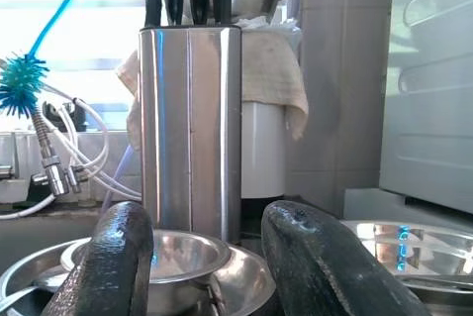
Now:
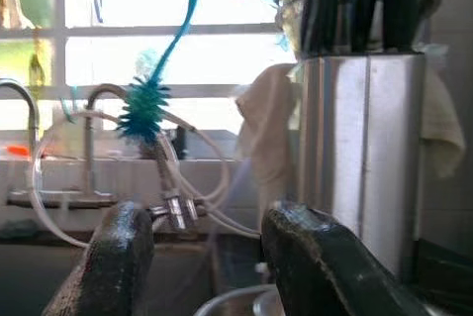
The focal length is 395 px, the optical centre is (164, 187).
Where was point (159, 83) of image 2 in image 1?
[37, 57]
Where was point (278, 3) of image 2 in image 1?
out of view
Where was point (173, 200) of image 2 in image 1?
[52, 167]
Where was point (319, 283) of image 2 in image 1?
on the gripper
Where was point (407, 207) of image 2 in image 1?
[231, 164]
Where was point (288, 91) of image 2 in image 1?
hidden
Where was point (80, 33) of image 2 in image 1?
out of view
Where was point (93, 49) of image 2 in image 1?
out of view
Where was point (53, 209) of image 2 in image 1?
out of view
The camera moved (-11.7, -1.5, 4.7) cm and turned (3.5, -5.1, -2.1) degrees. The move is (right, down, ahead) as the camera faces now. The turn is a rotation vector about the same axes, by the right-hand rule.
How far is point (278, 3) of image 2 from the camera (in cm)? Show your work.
Same point in image 1: out of view, so can't triangulate
Depth by eye ≈ 56.0 cm
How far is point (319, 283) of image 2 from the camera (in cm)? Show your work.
Same point in image 1: it moves with the camera, so can't triangulate
Depth by eye ≈ 6.8 cm
